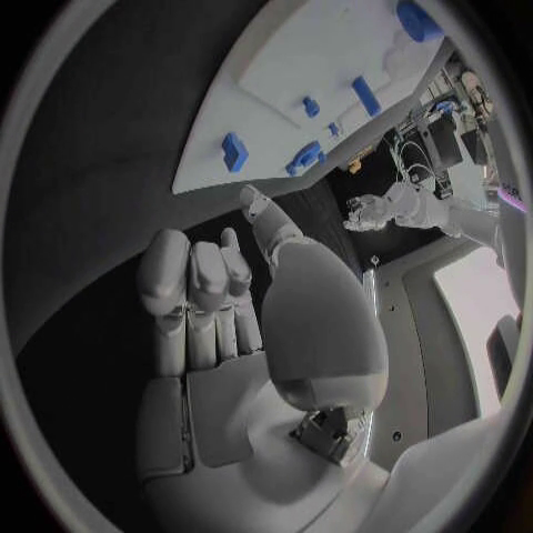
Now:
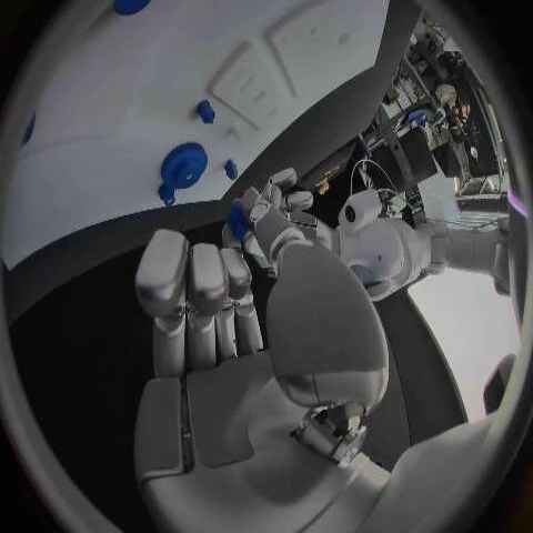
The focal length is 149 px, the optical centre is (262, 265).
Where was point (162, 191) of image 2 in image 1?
[290, 165]
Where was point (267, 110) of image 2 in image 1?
[352, 125]
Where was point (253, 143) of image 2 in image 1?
[336, 140]
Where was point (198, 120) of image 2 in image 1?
[325, 129]
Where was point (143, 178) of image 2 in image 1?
[287, 154]
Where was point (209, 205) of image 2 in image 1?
[291, 179]
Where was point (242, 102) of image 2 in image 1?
[347, 123]
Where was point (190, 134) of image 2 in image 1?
[318, 135]
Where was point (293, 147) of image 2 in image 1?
[351, 140]
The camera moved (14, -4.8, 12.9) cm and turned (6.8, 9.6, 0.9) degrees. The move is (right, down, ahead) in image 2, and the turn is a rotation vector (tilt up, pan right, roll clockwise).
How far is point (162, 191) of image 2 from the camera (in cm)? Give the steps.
In image 1: (290, 165)
Lens distortion: too large to triangulate
Estimated depth: about 16.3 cm
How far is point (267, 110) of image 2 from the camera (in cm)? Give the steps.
In image 1: (352, 125)
Lens distortion: too large to triangulate
Estimated depth: about 15.6 cm
